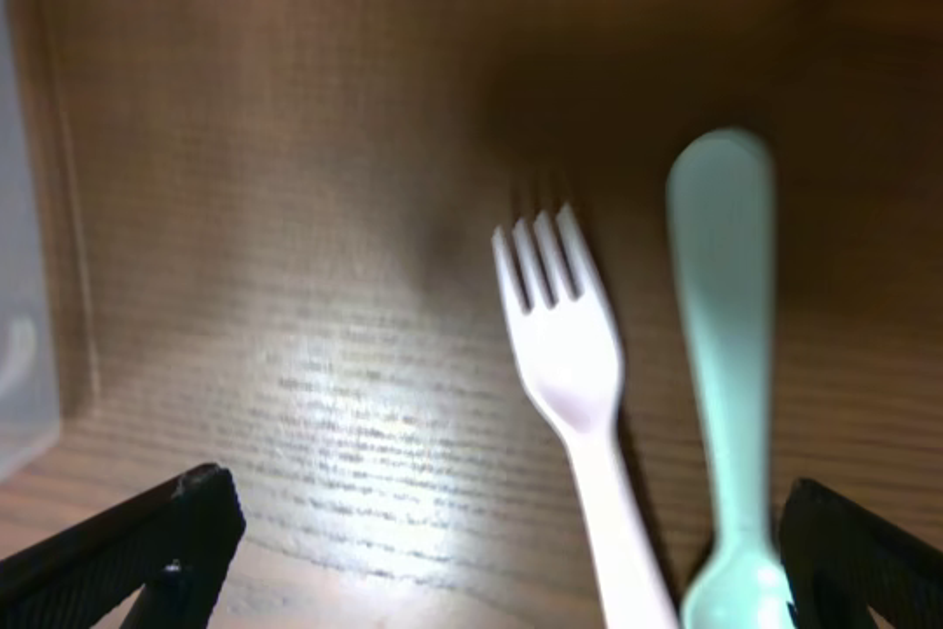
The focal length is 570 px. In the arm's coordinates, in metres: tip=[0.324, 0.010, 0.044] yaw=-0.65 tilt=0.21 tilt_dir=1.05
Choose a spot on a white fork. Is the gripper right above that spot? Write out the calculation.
White fork: at (563, 331)
Going straight down, the gripper lands at: (508, 394)
Offset right in the picture ≈ 0.013 m
Offset up in the picture ≈ 0.019 m
Picture right, in the arm's axes = (cos(yaw), sin(yaw)) = (cos(-0.65), sin(-0.65)) = (0.796, -0.605)
Picture up, in the arm's axes = (-sin(yaw), cos(yaw)) = (0.605, 0.796)
Move = offset right × picture right + offset up × picture up = 0.013 × (0.796, -0.605) + 0.019 × (0.605, 0.796) = (0.022, 0.007) m
Goal = tip + move = (0.324, 0.010) + (0.022, 0.007) = (0.346, 0.017) m
Length of the move = √(0.022² + 0.007²) = 0.023 m
Lined up (within 0.02 m)? 0.023 ≥ 0.02, so no
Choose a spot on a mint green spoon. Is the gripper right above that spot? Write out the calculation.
Mint green spoon: at (722, 175)
Going straight down, the gripper lands at: (508, 394)
Offset right in the picture ≈ 0.050 m
Offset up in the picture ≈ 0.057 m
Picture right, in the arm's axes = (cos(yaw), sin(yaw)) = (cos(-0.65), sin(-0.65)) = (0.796, -0.605)
Picture up, in the arm's axes = (-sin(yaw), cos(yaw)) = (0.605, 0.796)
Move = offset right × picture right + offset up × picture up = 0.050 × (0.796, -0.605) + 0.057 × (0.605, 0.796) = (0.074, 0.015) m
Goal = tip + move = (0.324, 0.010) + (0.074, 0.015) = (0.398, 0.025) m
Length of the move = √(0.074² + 0.015²) = 0.076 m
Lined up (within 0.02 m)? 0.076 ≥ 0.02, so no
